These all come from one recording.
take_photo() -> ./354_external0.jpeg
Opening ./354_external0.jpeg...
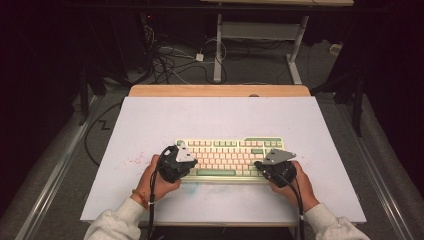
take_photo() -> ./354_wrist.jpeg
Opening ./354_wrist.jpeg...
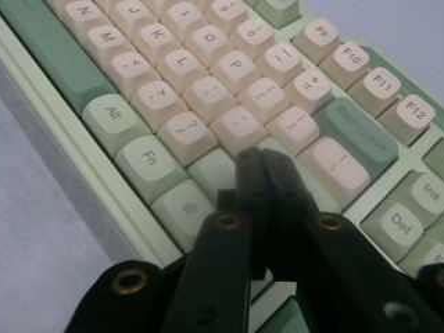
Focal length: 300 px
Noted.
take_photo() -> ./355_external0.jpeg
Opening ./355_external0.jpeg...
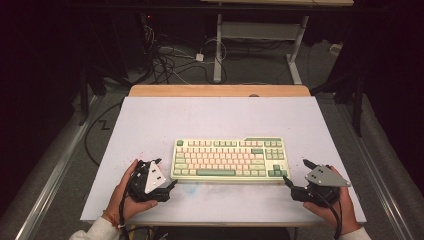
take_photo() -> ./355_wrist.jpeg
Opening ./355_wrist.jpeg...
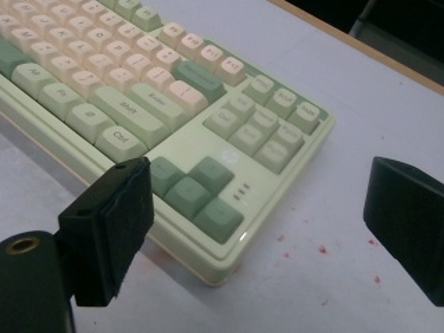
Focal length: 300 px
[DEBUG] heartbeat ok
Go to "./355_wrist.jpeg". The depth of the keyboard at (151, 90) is 192 millimetres.
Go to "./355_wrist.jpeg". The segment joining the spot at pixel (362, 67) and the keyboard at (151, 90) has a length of 293 millimetres.
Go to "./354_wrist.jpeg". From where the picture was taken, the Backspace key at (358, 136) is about 121 millimetres away.
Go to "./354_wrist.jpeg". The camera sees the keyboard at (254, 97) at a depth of 127 millimetres.
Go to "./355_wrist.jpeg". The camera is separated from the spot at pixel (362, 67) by 369 millimetres.
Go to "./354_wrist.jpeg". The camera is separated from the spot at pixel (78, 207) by 125 millimetres.
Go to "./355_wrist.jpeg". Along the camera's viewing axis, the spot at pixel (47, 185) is 168 millimetres out.
